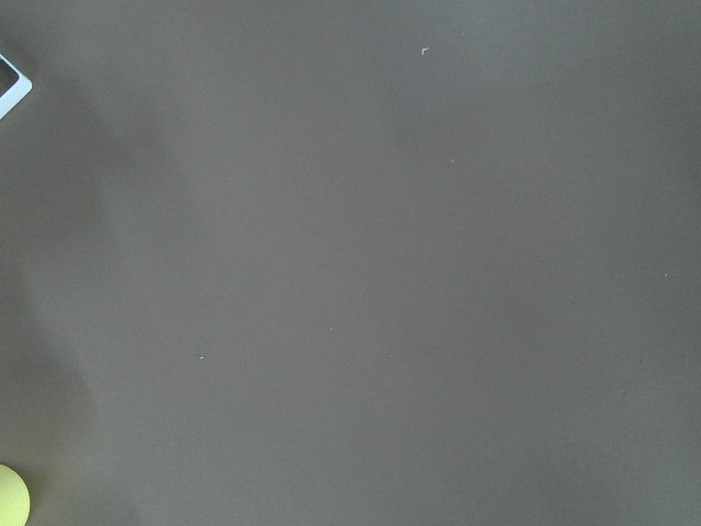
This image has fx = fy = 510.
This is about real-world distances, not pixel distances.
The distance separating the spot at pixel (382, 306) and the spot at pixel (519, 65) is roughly 20.9 cm.
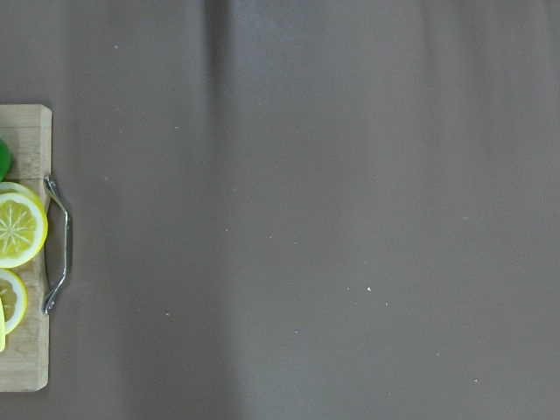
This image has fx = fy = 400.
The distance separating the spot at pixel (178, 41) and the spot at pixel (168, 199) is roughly 14.3 cm.
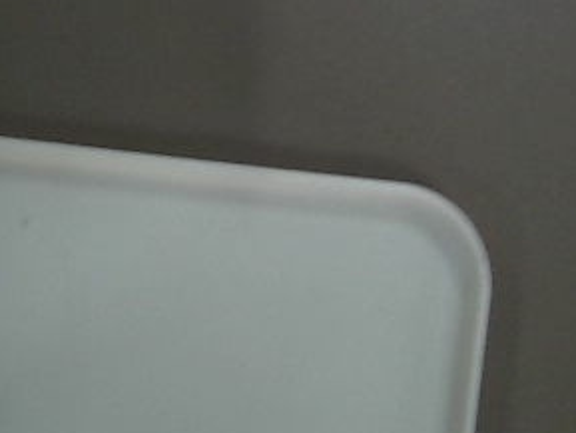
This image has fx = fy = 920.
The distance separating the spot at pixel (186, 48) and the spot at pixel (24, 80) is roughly 5.5 cm.
